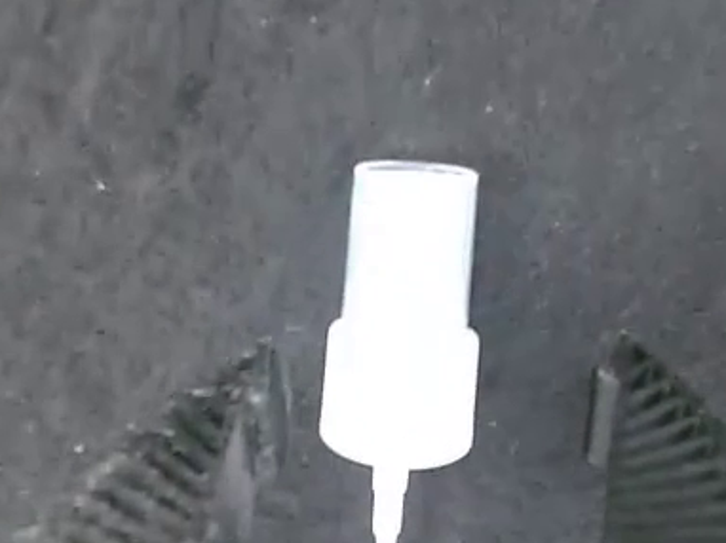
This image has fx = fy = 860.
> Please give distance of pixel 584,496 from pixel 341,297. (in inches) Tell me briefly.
About 2.2 inches, straight-line.
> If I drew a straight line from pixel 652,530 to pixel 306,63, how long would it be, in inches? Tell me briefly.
About 3.1 inches.
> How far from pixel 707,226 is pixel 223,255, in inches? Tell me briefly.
Somewhere around 3.0 inches.
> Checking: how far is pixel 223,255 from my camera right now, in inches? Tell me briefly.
About 5.3 inches from the camera.
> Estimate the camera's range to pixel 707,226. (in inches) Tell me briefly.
Approximately 5.4 inches.
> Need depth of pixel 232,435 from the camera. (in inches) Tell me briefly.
The depth is 4.3 inches.
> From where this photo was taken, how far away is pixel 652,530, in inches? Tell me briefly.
About 3.6 inches from the camera.
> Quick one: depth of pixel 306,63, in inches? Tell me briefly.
Maybe 5.0 inches.
